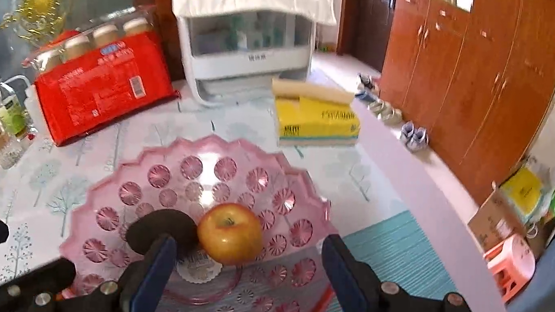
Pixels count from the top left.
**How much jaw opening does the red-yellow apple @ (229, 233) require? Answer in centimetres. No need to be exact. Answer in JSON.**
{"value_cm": 6}

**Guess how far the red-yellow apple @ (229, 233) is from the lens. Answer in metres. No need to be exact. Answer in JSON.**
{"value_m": 0.22}

